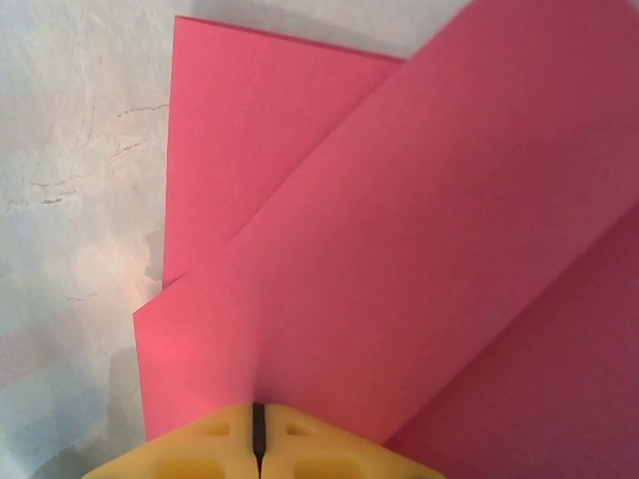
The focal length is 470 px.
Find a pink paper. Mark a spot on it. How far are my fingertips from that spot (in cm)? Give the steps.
Where the fingertips would meet: pixel (260, 430), depth ≈ 9.3 cm
Pink paper: pixel (479, 169), depth ≈ 5.5 cm
Ahead = object depth - fingertip depth = 5.5 - 9.3 = -3.8 cm
Right of the fingertips ≈ 2.5 cm
Down from the fingertips ≈ -4.5 cm
Distance = √(ahead² + right² + down²) = √((-3.8)² + 2.5² + (-4.5)²) = 6.4 cm
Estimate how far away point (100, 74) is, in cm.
9.2
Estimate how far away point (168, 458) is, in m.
0.070
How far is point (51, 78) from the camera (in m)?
0.103
